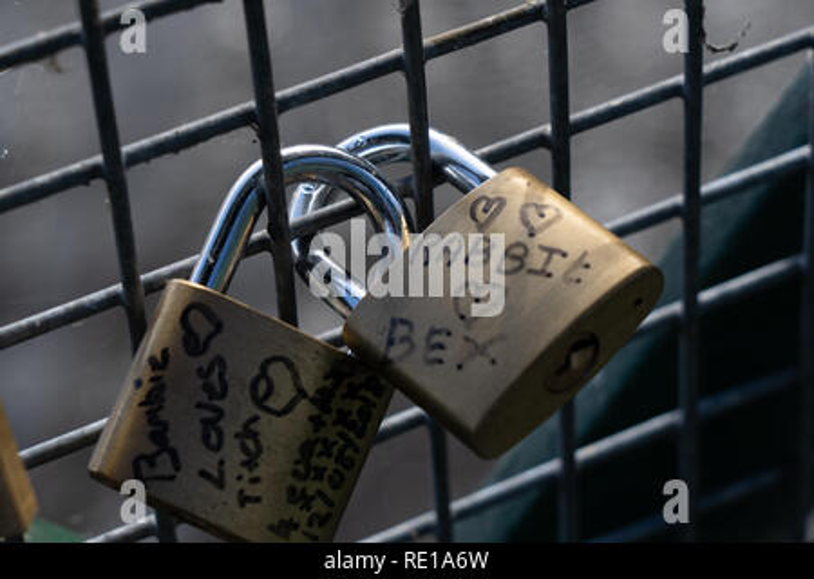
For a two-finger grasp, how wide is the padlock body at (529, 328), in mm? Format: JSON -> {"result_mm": 41}
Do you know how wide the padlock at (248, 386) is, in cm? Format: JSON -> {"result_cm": 4.1}
